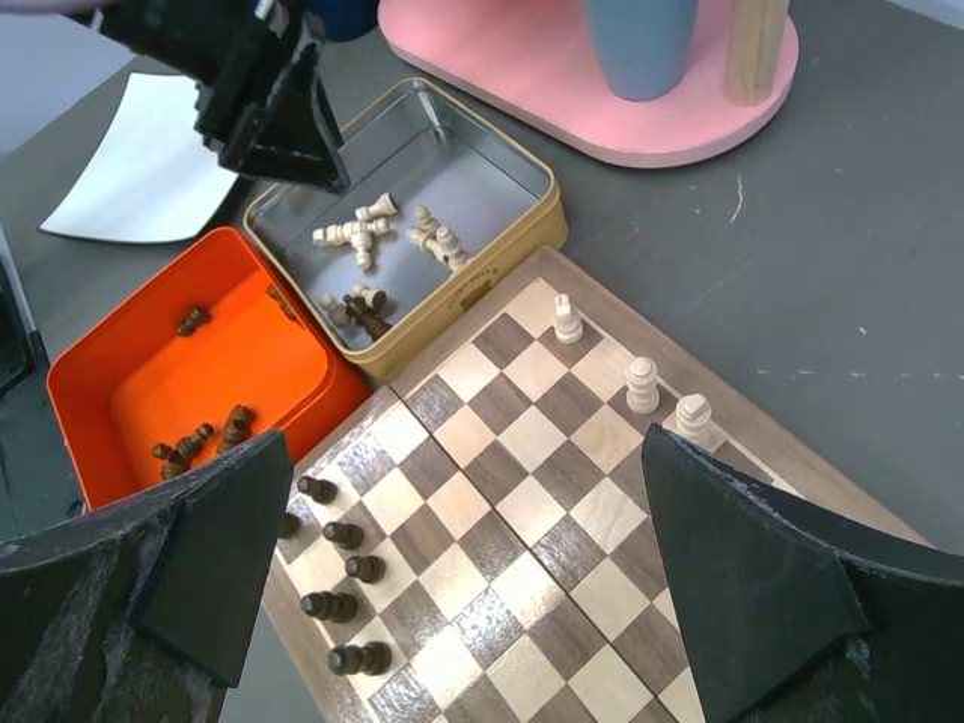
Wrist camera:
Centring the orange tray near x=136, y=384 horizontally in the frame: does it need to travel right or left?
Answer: right
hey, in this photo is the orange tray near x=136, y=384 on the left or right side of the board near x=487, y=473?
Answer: left
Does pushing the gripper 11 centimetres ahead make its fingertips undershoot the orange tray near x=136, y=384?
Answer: yes
